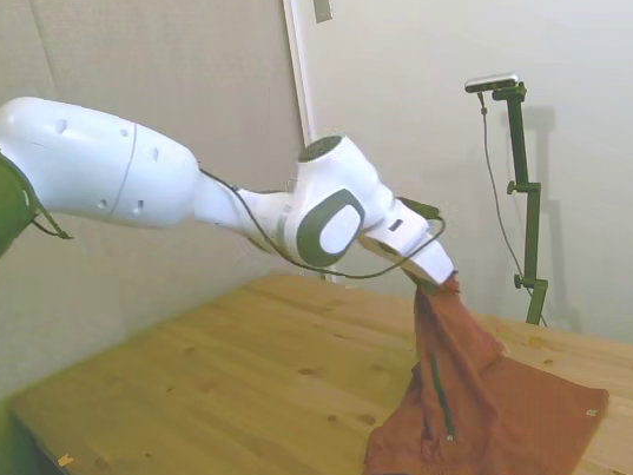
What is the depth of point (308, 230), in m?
0.593
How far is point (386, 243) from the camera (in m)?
0.660
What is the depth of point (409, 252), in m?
0.661
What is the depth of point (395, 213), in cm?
68.1
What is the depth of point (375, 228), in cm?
67.5
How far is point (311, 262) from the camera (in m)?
0.611
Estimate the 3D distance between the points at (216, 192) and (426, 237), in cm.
29.5
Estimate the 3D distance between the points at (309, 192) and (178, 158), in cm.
18.2
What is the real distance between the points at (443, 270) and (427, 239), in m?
0.052
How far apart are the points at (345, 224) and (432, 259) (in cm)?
14.0
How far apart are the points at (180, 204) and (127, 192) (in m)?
0.055
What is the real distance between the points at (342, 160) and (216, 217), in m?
0.186
